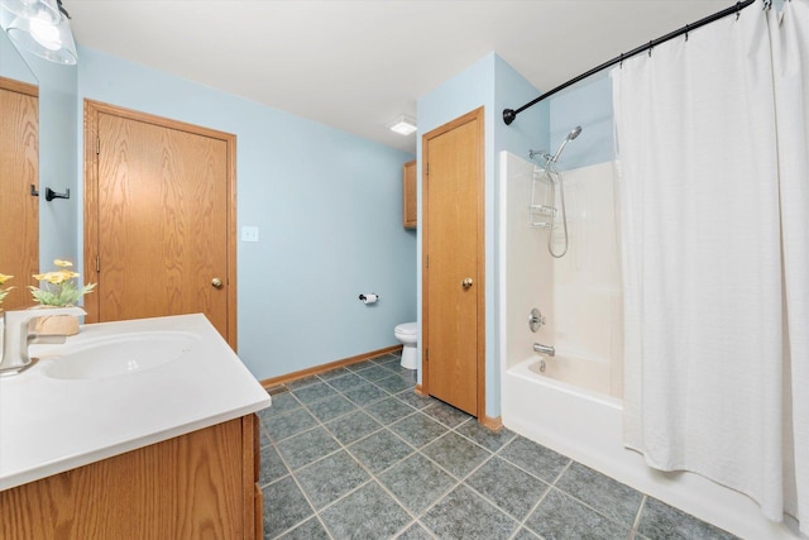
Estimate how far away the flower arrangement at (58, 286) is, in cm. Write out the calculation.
Endpoints: (29, 286), (96, 285)
Real span ≈ 25.4 cm
Apparent span = √((96 − 29)² + (286 − 285)²) = 67 px
Focal length ≈ 300 px
Depth = focal length × real span ÷ apparent span = 300 × 25.4 ÷ 67 = 113.7 cm
